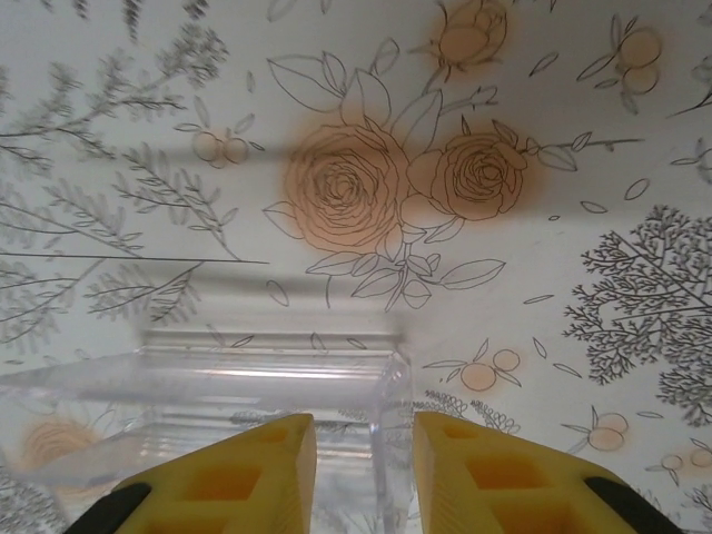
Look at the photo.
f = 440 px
Now find how far pixel (571, 407) is from pixel (149, 389).
A) 3.3 in B) 6.2 in C) 1.8 in D) 11.6 in
B) 6.2 in
Can you tell how far pixel (571, 407) is from the camera?
A) 5.7 in B) 3.4 in
A) 5.7 in
What depth would a depth sensor at the camera report for pixel (523, 165)?
A) 5.0 in B) 0.9 in C) 2.8 in D) 1.6 in
A) 5.0 in
Which is the closer of the two, pixel (42, 156) or pixel (137, 495)?
A) pixel (42, 156) B) pixel (137, 495)
B) pixel (137, 495)
How far from the camera would you say pixel (149, 389) is?
A) 3.4 in B) 6.7 in
B) 6.7 in
